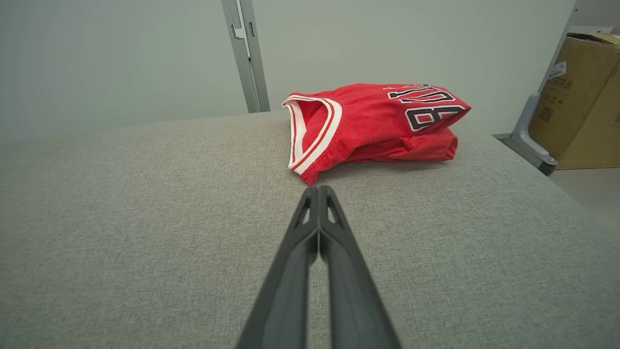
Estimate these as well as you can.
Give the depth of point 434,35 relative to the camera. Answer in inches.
24.7 inches
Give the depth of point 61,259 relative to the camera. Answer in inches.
8.0 inches
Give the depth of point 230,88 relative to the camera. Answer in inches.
27.4 inches
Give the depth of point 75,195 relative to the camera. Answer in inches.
10.7 inches
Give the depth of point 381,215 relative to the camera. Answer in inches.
9.2 inches
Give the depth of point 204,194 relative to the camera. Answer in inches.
10.4 inches
